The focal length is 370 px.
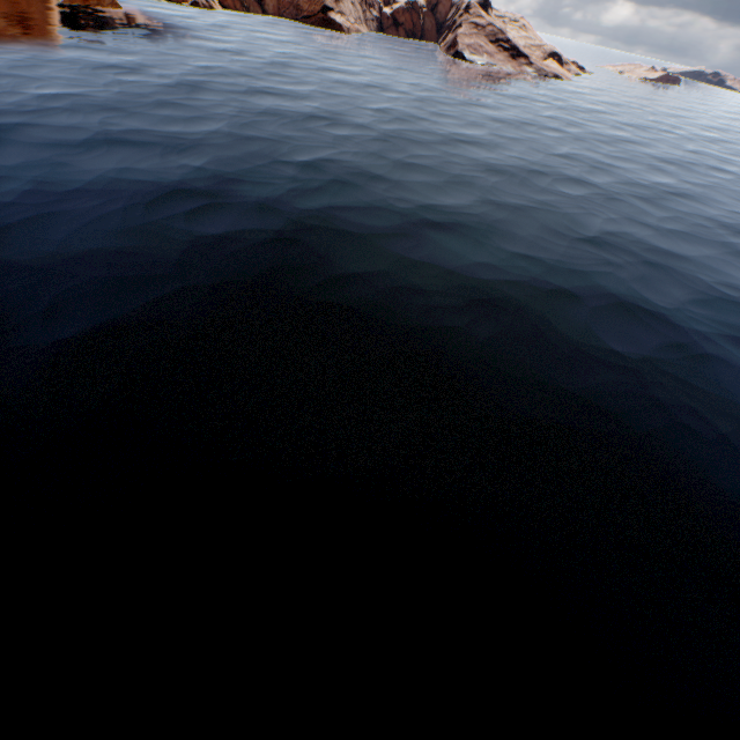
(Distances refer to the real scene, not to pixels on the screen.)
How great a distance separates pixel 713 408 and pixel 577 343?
5313 millimetres

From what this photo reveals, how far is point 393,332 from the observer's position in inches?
570

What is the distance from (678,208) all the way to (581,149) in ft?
48.0

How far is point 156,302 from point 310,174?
50.4 feet

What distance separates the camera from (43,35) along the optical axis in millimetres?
39531

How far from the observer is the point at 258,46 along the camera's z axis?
5534cm

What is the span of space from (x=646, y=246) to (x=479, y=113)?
32.5 metres

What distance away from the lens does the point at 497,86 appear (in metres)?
65.1

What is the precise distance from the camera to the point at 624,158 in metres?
41.2

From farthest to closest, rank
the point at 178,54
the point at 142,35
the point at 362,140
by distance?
the point at 142,35 > the point at 178,54 > the point at 362,140

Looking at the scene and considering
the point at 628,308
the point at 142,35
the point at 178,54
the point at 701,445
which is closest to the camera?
the point at 701,445

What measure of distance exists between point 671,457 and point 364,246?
1517 cm

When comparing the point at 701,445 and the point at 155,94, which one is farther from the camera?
the point at 155,94

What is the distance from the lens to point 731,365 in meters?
16.4

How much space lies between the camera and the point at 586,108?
207 feet

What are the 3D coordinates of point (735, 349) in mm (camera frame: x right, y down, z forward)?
(17200, -951, 17391)

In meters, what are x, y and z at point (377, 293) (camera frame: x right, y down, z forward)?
(0.33, -3.35, 16.12)

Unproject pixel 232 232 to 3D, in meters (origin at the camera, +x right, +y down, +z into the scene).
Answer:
(-6.56, -6.56, 17.70)

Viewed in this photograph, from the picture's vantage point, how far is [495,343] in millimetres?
14938

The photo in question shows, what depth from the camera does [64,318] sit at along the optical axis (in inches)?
485

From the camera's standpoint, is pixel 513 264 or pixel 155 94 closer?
pixel 513 264

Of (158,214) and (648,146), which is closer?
(158,214)

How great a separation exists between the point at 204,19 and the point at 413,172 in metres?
70.9
